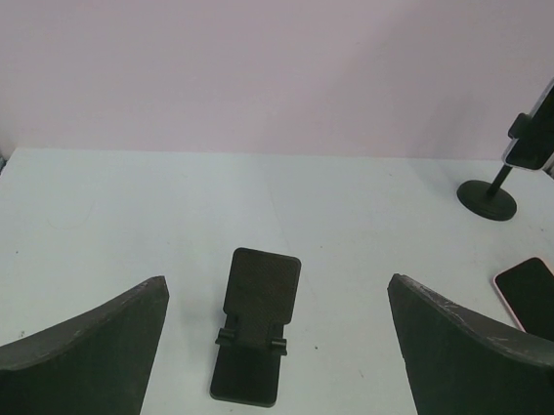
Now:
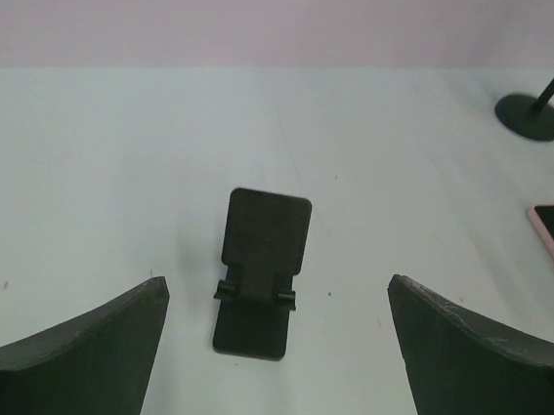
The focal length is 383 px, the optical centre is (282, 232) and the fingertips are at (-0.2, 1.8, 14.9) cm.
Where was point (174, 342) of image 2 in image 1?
[175, 387]
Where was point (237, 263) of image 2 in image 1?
[236, 313]
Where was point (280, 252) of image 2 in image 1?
[274, 303]
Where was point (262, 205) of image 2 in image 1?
[260, 262]
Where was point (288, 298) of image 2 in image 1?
[280, 345]
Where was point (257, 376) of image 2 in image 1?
out of view
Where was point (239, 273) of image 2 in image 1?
[237, 323]
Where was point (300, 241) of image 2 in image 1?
[291, 294]
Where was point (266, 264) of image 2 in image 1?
[261, 313]
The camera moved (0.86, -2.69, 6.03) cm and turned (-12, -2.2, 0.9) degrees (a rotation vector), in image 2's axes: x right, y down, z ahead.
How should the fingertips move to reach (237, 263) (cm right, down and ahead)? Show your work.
Same point in image 1: (236, 313)
Lens distortion: small
With the camera's turn undone = (236, 313) rotated by (12, 2.2, -0.9) degrees = (252, 232)
Parallax in y = 232 - 263 = -31 px
Pixels from centre = 232 - 232 = 0 px
Depth = (focal length * move down - pixels from centre * move ahead) / parallax = (383 * (-2.69) - 0 * 6.03) / (-31) = (-1030.27 - 0) / (-31) = -1030.27 / (-31) = 33.2 cm
Right of the camera = (x - centre x) * depth / focal length = (237 - 282) * 33.2 / 383 = -3.9 cm
Down from the camera = (y - centre y) * depth / focal length = (263 - 232) * 33.2 / 383 = 2.7 cm
From the fingertips = (right, down, depth) - fingertips = (-3.9, 2.7, 33.2) - (-0.2, 1.8, 14.9) = (-3.7, 0.9, 18.3) cm
Between the fingers? no
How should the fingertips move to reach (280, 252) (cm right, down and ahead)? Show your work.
Same point in image 1: (274, 303)
Lens distortion: small
With the camera's turn undone = (274, 303) rotated by (12, 2.2, -0.9) degrees = (289, 222)
Parallax in y = 222 - 252 = -30 px
Pixels from centre = 222 - 232 = -10 px
Depth = (focal length * move down - pixels from centre * move ahead) / parallax = (383 * (-2.69) - (-10) * 6.03) / (-30) = (-1030.27 - (-60.3)) / (-30) = -969.97 / (-30) = 32.3 cm
Right of the camera = (x - centre x) * depth / focal length = (280 - 282) * 32.3 / 383 = -0.2 cm
Down from the camera = (y - centre y) * depth / focal length = (252 - 232) * 32.3 / 383 = 1.7 cm
From the fingertips = (right, down, depth) - fingertips = (-0.2, 1.7, 32.3) - (-0.2, 1.8, 14.9) = (0.0, -0.1, 17.4) cm
Between the fingers? no
